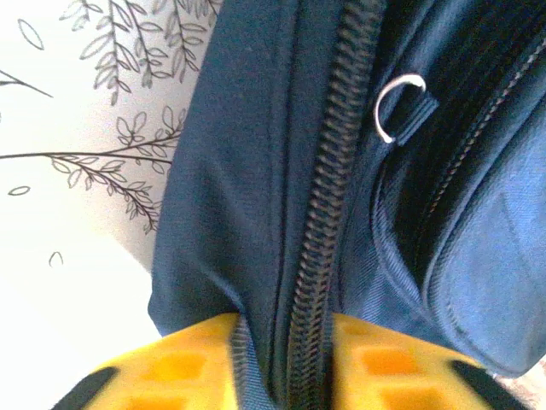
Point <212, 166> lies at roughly 3.2 in from the camera.
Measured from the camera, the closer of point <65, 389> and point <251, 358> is point <251, 358>.
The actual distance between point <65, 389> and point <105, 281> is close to 1.6 in.
